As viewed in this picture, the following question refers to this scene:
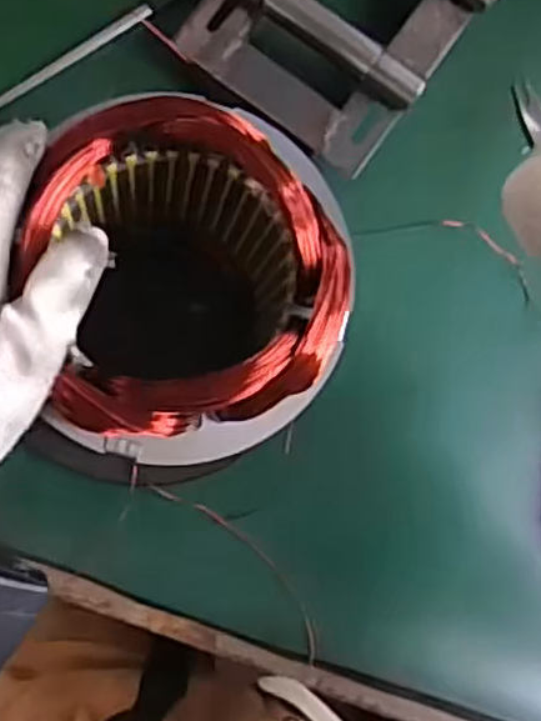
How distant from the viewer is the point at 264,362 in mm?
331

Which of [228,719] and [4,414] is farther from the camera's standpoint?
[228,719]

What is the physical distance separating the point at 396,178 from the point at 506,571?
0.259 meters

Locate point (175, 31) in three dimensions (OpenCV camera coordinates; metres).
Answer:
(-0.056, -0.193, 0.489)

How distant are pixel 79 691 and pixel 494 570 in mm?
274

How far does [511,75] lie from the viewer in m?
0.546

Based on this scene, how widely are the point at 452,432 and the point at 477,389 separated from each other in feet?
0.107

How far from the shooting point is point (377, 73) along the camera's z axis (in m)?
0.485

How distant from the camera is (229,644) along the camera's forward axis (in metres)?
0.496

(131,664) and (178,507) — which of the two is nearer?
(178,507)

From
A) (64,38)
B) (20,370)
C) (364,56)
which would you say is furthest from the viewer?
(64,38)

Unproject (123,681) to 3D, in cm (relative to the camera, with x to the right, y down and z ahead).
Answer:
(-9.5, 20.7, 53.4)

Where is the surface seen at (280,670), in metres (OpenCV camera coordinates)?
(0.006, 0.182, 0.491)

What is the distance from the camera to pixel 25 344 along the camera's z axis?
0.939 feet

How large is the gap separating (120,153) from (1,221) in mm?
69

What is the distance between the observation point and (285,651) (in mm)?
494

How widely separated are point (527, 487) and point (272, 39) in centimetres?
32.1

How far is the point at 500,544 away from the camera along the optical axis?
535 mm

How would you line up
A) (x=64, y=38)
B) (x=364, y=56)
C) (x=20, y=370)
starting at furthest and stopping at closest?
(x=64, y=38), (x=364, y=56), (x=20, y=370)

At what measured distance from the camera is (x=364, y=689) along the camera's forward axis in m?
0.512

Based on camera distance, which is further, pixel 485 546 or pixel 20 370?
pixel 485 546

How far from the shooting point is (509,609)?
52.8 centimetres

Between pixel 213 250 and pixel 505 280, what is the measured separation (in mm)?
189
